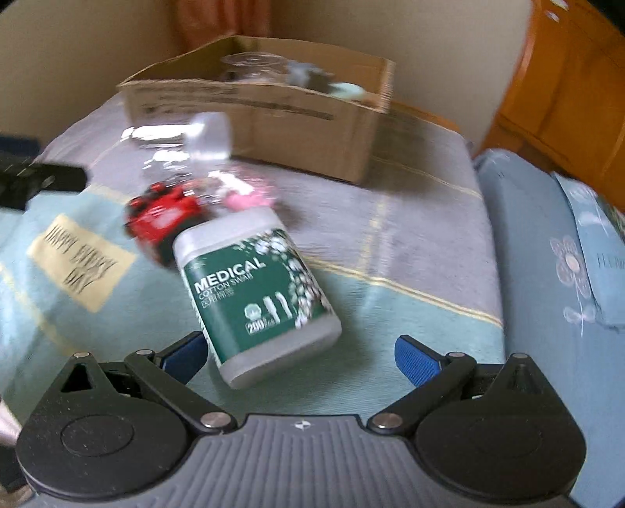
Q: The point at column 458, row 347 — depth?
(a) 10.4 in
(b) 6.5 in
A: b
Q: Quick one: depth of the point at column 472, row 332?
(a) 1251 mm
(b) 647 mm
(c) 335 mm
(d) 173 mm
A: d
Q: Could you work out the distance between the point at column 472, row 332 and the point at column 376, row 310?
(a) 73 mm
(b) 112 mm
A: a
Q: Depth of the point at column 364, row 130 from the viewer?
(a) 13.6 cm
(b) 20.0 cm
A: b
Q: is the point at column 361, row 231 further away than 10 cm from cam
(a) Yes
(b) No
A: a
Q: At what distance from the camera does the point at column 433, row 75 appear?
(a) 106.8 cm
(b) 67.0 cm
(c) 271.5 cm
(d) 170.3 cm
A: b
